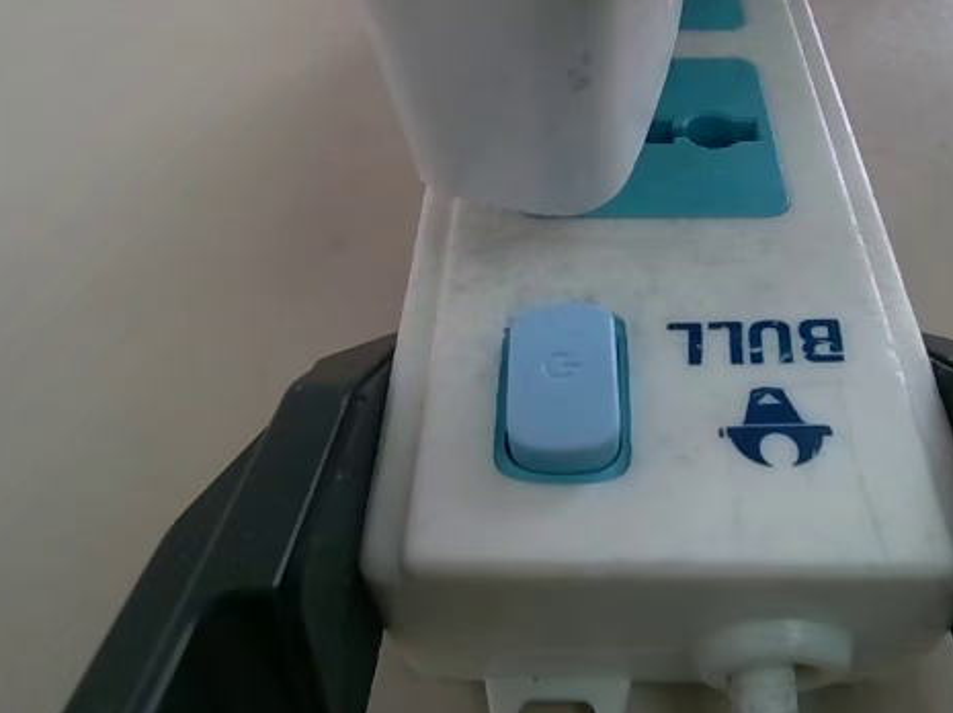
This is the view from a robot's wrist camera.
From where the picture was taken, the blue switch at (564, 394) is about 7.8 cm away.
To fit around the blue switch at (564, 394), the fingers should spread 1.2 cm.
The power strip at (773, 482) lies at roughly 7.5 cm from the camera.
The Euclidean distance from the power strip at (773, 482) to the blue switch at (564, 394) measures 2.1 cm.
